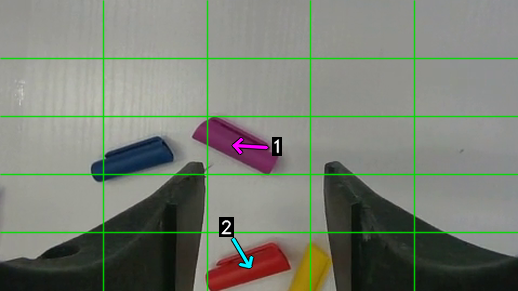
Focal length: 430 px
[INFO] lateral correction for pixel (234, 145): left
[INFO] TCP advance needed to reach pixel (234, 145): 0.039 metres
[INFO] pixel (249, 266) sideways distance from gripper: left by 0.007 metres
